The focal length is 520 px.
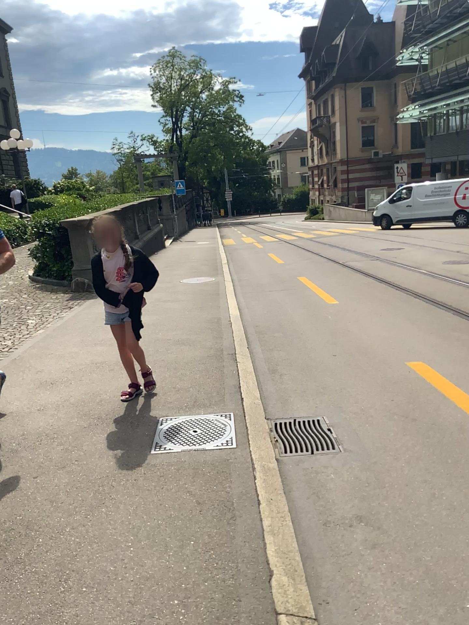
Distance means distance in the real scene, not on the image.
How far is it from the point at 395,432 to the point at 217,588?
1763mm

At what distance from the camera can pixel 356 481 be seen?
9.12ft

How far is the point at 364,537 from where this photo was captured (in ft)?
7.61

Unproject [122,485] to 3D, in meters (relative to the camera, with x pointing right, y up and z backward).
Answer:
(-0.58, -0.94, -2.72)

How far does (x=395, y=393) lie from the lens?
3.96 m

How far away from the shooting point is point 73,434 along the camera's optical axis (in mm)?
3389

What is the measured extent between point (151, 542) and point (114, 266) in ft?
6.69

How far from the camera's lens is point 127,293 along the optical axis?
12.4 feet

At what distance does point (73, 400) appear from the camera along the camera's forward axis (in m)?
4.01

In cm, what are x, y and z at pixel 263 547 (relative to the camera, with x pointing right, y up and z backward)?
(13, -102, -220)

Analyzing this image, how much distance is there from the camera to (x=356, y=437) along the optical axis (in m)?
3.29

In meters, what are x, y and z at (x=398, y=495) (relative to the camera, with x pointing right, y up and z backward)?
(0.83, -0.96, -2.62)

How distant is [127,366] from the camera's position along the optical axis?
3.89 meters

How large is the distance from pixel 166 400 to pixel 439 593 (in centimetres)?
243

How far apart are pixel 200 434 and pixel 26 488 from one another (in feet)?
3.43

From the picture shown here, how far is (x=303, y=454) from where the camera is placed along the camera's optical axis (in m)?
3.10

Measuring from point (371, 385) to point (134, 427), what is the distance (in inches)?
74.1

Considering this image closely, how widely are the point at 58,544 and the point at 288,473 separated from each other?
4.06 ft
